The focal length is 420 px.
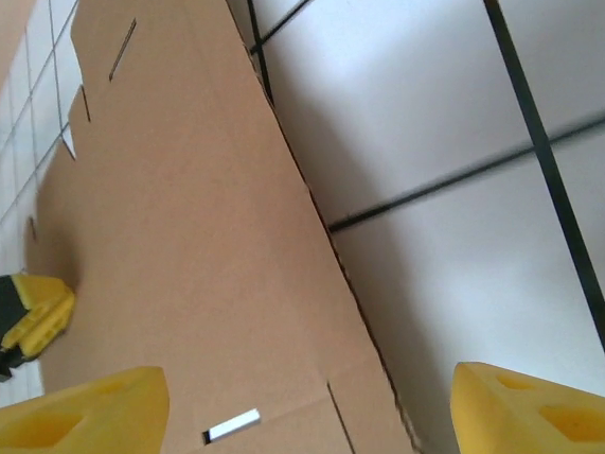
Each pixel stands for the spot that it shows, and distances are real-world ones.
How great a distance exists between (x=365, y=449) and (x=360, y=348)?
38mm

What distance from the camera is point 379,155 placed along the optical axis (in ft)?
0.510

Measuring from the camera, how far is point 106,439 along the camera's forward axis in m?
0.067

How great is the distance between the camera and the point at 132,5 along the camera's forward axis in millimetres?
307

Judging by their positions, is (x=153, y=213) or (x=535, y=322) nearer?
(x=535, y=322)

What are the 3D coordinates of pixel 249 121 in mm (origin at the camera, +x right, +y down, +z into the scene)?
(-26, -52, 209)

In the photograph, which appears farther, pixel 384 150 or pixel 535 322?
pixel 384 150

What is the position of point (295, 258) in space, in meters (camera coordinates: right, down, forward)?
(-0.003, 0.014, 0.185)

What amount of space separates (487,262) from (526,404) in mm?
63

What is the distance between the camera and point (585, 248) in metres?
0.110

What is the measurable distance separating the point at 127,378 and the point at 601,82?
0.133m

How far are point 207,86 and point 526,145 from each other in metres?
0.175

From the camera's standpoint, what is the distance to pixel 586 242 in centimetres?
11.0

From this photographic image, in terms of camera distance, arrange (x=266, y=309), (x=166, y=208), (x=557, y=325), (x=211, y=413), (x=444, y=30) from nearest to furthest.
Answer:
1. (x=557, y=325)
2. (x=444, y=30)
3. (x=266, y=309)
4. (x=211, y=413)
5. (x=166, y=208)

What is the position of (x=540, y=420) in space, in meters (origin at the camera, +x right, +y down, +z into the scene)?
(0.037, 0.030, 0.065)

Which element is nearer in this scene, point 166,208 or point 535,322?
point 535,322

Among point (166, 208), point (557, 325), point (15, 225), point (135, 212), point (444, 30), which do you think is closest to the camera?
point (557, 325)

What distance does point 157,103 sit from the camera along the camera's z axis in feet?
0.911

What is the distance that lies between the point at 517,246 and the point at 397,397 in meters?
0.067

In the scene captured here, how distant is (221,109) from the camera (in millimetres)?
226

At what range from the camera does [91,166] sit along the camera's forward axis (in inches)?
14.20

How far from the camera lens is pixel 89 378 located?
359mm

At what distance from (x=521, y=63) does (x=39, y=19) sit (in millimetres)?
556
